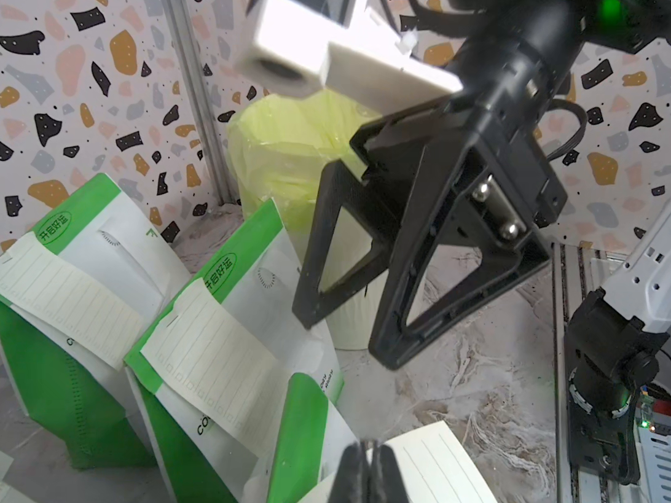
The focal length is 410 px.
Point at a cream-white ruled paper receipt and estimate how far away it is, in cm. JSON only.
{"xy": [33, 276], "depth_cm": 38.0}
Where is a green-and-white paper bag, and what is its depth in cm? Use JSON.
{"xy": [103, 243], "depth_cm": 46.7}
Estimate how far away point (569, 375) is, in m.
0.545
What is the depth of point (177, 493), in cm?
37.6
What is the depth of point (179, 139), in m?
0.841
